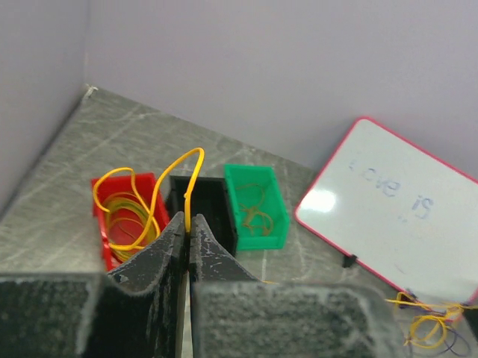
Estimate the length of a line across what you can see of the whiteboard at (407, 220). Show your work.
Actual size ≈ 29.5 cm
Edge pixels: (374, 272), (445, 164)
Size in the image = √((445 − 374)² + (272 − 164)²) = 129 px
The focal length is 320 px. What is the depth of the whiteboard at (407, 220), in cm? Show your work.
Distance from the camera = focal length × actual size / size in the image = 320 × 29.5 / 129 = 73.2 cm
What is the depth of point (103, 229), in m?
0.54
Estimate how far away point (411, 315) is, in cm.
73.0
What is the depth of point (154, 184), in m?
0.63
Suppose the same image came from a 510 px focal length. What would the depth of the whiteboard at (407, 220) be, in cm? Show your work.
Distance from the camera = focal length × actual size / size in the image = 510 × 29.5 / 129 = 116.6 cm
